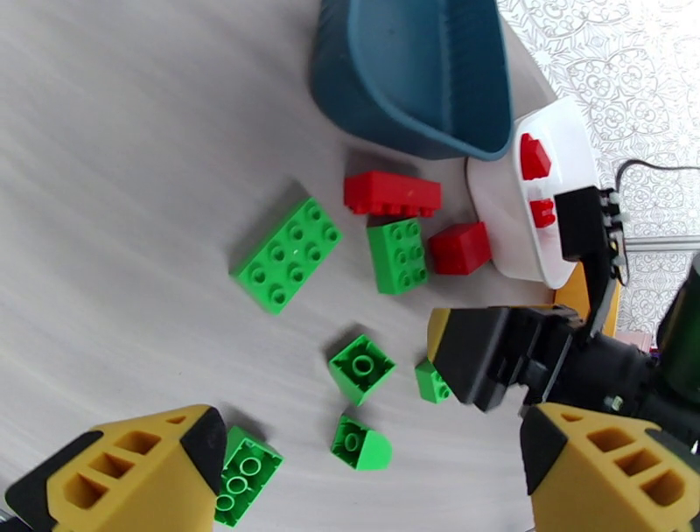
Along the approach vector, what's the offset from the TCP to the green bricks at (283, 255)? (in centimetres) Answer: Still 12.0 cm.
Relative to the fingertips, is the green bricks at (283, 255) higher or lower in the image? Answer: The green bricks at (283, 255) is higher in the image.
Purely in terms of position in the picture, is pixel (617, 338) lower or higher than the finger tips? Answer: Pixel (617, 338) is higher in the picture.
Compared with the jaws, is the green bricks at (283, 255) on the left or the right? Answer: I'm going with left.
